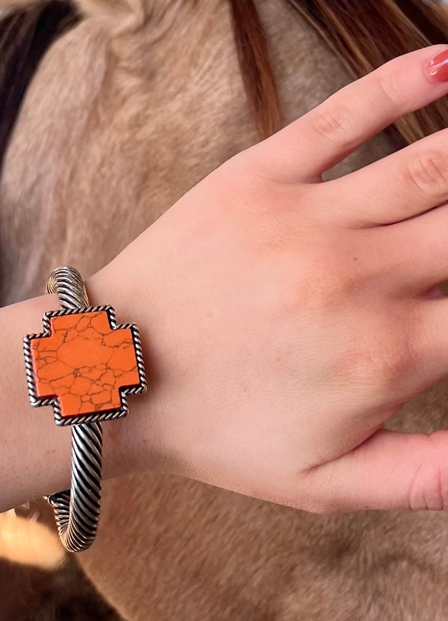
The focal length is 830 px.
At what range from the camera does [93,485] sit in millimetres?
486

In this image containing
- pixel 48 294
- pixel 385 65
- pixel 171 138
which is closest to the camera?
pixel 385 65

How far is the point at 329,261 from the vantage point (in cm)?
43

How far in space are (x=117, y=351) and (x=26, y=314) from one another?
0.07 m

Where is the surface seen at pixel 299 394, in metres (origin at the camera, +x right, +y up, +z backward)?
(0.04, -0.04, -0.45)

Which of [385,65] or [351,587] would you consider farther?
[351,587]

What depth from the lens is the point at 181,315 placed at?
47cm

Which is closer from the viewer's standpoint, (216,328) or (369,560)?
(216,328)

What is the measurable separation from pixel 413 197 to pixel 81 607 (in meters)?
2.30

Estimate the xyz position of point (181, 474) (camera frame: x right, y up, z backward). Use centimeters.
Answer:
(-2, -10, -52)

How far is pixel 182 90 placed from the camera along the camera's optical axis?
70 centimetres

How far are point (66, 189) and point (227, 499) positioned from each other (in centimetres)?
32

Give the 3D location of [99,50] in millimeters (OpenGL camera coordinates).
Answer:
(-120, 249, -783)

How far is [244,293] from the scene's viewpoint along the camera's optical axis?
0.45 m

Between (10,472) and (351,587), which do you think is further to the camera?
(351,587)

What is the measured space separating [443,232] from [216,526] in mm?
418

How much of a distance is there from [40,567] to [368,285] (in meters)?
0.92

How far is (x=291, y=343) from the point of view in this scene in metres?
0.45

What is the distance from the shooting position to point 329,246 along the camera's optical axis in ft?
1.41

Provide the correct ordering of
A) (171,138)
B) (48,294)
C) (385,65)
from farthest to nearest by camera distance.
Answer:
(171,138)
(48,294)
(385,65)

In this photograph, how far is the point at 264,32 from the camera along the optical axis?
0.68 meters

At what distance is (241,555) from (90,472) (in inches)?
12.0

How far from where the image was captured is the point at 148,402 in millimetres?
482
